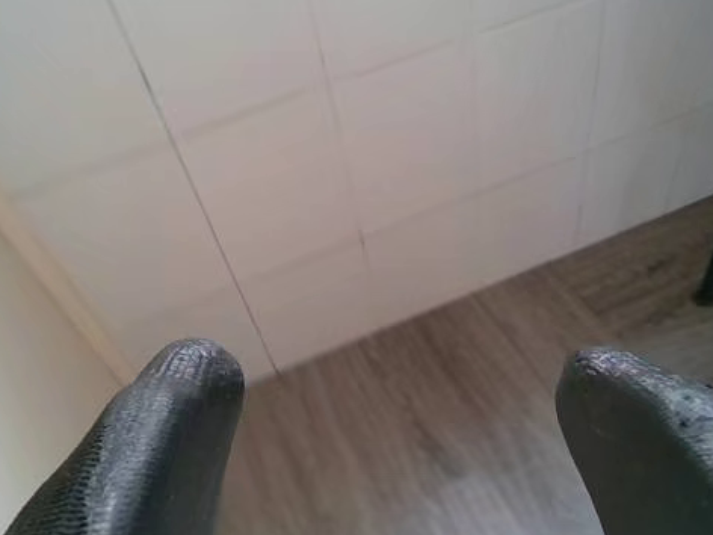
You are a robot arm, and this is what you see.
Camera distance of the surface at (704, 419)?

Estimated at 6.9 cm.

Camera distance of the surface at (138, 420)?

Estimated at 7.0 cm.

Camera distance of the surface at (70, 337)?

Estimated at 73.0 cm.

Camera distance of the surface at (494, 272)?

Estimated at 103.7 cm.

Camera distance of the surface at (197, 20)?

Estimated at 62.3 cm.

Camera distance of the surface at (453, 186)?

Estimated at 88.5 cm.

